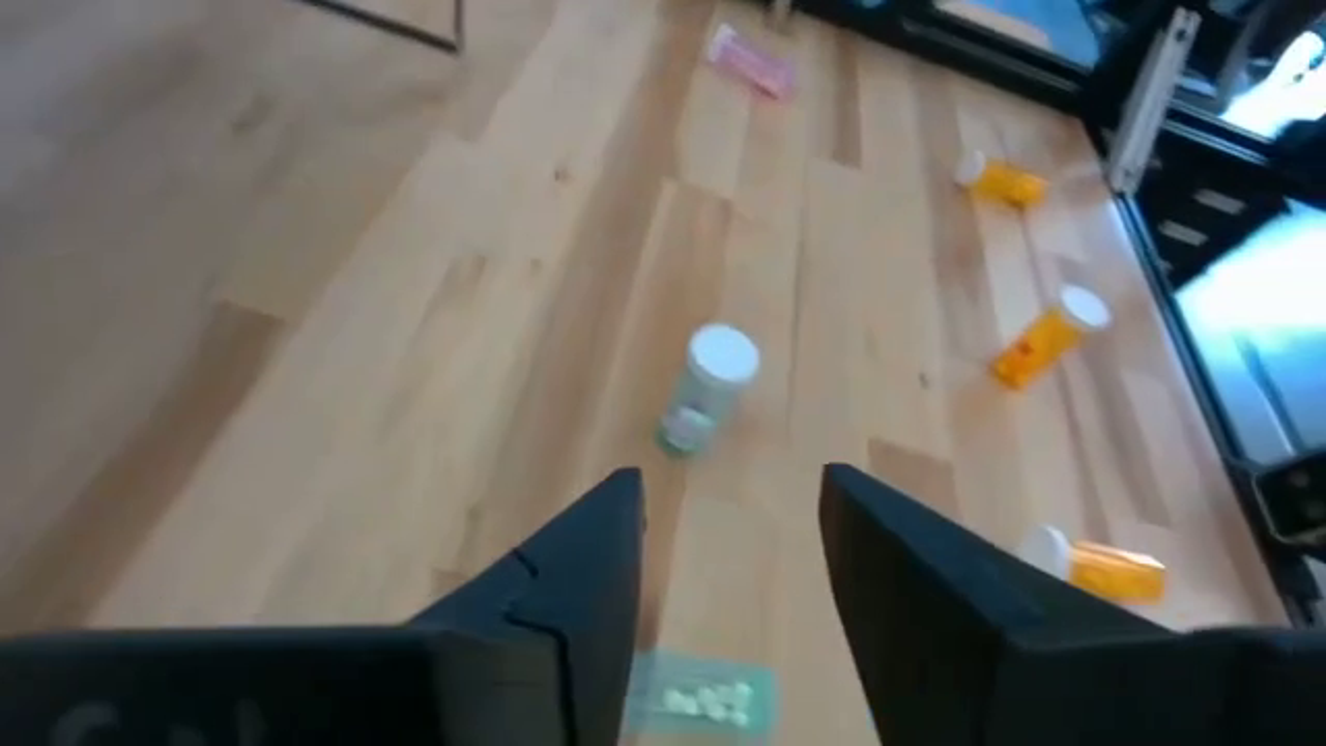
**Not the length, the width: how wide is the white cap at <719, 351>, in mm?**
about 28mm

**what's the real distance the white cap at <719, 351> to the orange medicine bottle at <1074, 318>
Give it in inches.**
about 8.0in

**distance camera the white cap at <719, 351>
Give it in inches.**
about 10.0in

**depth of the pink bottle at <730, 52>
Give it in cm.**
about 50.9cm

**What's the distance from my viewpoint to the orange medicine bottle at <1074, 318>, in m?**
about 0.335m

